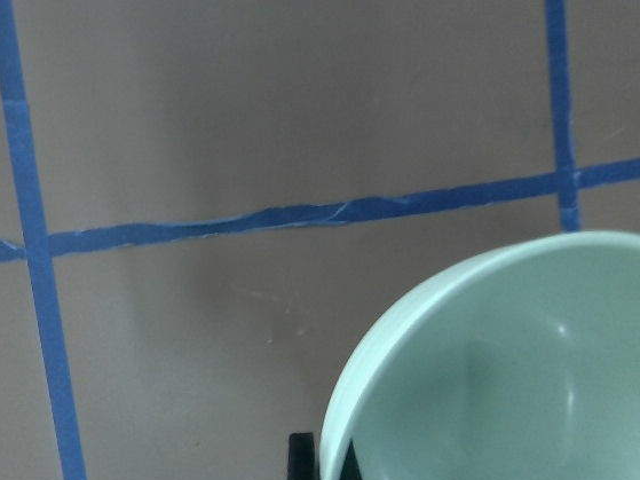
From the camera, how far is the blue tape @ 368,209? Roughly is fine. I'd say 239 millimeters.
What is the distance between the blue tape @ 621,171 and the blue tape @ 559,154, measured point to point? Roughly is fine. Best guess: 33 millimeters.
